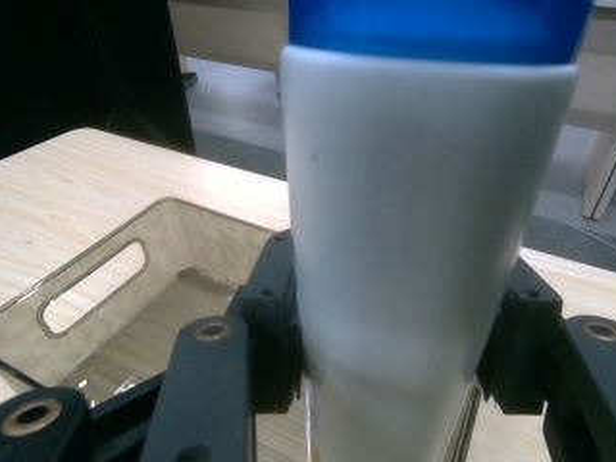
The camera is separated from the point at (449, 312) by 6.2 centimeters.
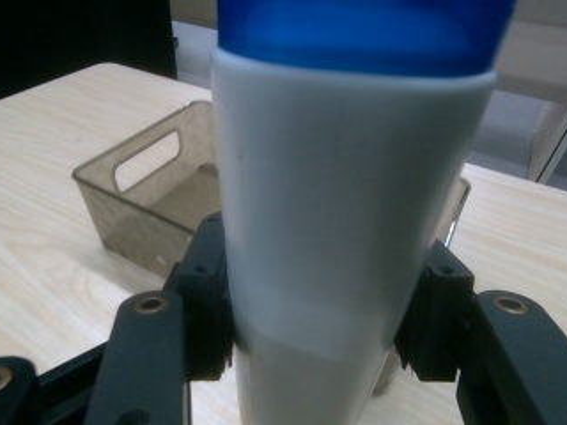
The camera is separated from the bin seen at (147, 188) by 36.0 centimeters.
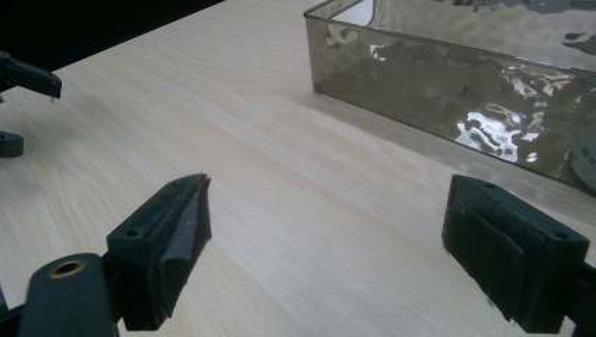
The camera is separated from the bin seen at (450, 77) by 20.7 centimeters.
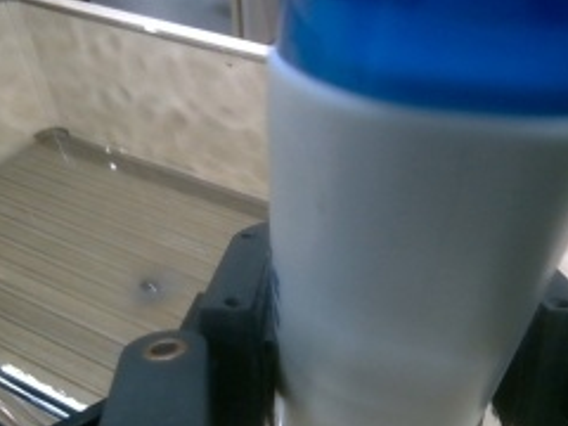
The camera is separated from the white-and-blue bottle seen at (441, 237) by 5.3 centimeters.
